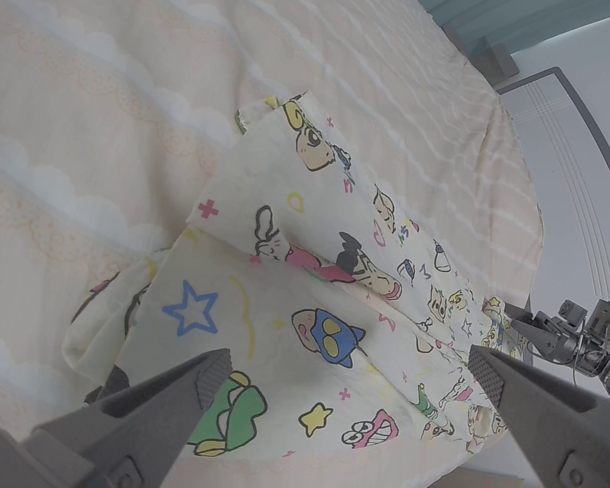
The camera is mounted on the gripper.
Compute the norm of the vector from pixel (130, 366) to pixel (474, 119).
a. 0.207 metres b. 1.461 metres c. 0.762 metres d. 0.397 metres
c. 0.762 metres
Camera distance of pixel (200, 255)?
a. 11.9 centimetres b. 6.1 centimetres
a. 11.9 centimetres
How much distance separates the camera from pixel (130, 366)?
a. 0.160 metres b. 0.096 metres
b. 0.096 metres
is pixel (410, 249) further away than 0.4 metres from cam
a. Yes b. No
b. No
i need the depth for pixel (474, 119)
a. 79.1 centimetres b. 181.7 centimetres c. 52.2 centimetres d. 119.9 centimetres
c. 52.2 centimetres
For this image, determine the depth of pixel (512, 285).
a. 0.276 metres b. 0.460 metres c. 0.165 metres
b. 0.460 metres
